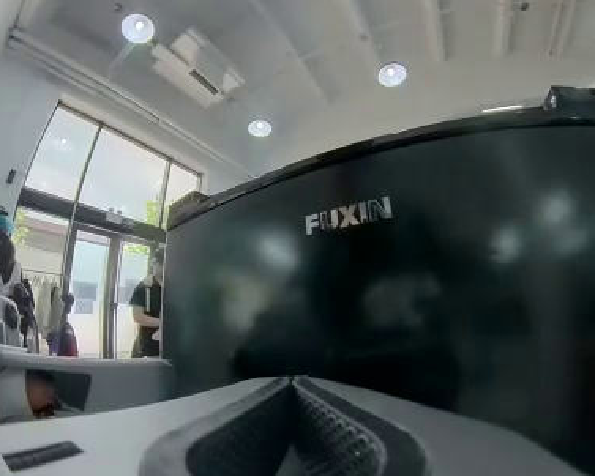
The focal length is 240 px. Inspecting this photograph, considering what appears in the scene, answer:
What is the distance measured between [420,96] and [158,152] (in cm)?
602.6

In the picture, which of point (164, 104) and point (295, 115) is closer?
point (164, 104)

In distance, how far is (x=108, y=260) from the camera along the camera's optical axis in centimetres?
360.2

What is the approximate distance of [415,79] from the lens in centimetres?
480.5

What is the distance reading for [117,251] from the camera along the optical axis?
149.24 inches

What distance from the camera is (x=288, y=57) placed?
14.667 ft

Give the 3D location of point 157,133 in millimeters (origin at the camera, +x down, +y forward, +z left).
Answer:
(-2313, 4559, 2997)

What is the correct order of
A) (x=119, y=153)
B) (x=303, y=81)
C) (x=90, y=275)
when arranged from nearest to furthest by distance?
(x=90, y=275), (x=119, y=153), (x=303, y=81)

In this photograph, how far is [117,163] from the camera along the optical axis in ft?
13.114

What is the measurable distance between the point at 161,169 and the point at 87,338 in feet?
12.351

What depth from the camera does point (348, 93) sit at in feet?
17.912

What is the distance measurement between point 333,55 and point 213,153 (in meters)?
3.546

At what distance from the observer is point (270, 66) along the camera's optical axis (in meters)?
4.643

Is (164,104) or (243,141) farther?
(243,141)

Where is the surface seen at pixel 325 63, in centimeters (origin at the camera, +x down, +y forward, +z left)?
(-385.4, 469.6, -61.9)

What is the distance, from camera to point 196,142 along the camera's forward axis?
517.6 cm

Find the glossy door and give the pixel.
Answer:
(472,303)

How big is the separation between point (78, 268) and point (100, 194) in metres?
1.392
